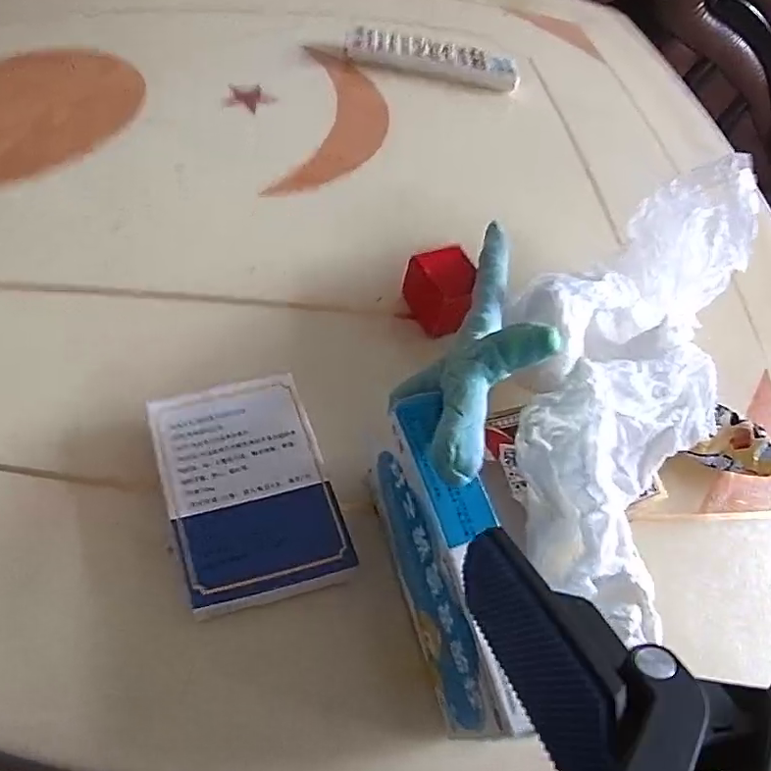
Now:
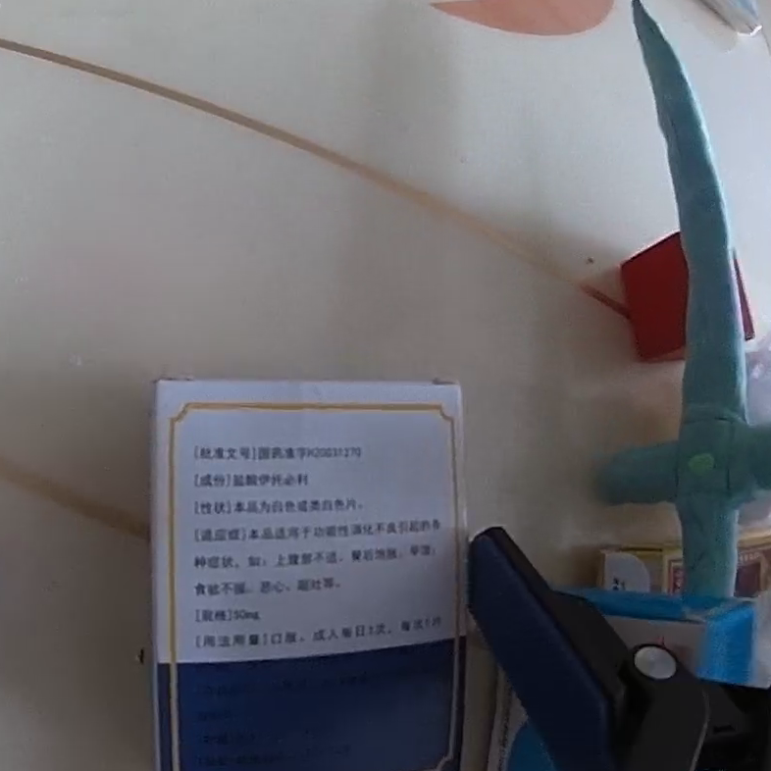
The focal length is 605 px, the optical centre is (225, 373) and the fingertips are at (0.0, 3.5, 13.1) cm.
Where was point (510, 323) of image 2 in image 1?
[336, 346]
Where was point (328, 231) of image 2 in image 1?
[223, 333]
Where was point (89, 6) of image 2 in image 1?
[68, 255]
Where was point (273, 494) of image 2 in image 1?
[208, 436]
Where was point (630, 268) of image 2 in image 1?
[404, 289]
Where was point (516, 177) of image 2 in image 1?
[325, 271]
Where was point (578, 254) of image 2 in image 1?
[370, 297]
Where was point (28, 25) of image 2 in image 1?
[43, 274]
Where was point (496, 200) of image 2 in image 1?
[314, 289]
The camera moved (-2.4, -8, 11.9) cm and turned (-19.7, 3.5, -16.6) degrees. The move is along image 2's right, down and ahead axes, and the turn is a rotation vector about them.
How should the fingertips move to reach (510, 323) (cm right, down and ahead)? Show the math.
In image 1: (336, 346)
Lens distortion: too large to triangulate
Depth by eye ≈ 14.2 cm
Right of the camera ≈ 7.3 cm
Down from the camera ≈ -1.3 cm
Offset = (right, down, depth) - fingertips = (7.3, -1.3, 14.2) - (0.0, 3.5, 13.1) = (7.3, -4.8, 1.1) cm
Would closing now pinch that exact spot? no
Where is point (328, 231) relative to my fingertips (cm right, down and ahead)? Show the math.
In image 1: (223, 333)
Lens distortion: small
Corrected for the turn = (223, 333) rotated by (19.7, -3.5, 16.6) degrees = (229, 109)
Shift in y = 109 - 231 = -122 px
Pixels from centre = 109 - 373 = -264 px
Depth = (focal length · move down - pixels from centre · move ahead) / shift = (605 · (-8) - (-264) · 11.9) / (-122) = (-4840 - (-3141.6)) / (-122) = -1698.4 / (-122) = 13.9 cm
Right of the camera = (x - centre x) · depth / focal length = (328 - 225) · 13.9 / 605 = 2.4 cm
Down from the camera = (y - centre y) · depth / focal length = (231 - 373) · 13.9 / 605 = -3.3 cm
Offset = (right, down, depth) - fingertips = (2.4, -3.3, 13.9) - (0.0, 3.5, 13.1) = (2.4, -6.8, 0.8) cm
Would closing now pinch that exact spot? no
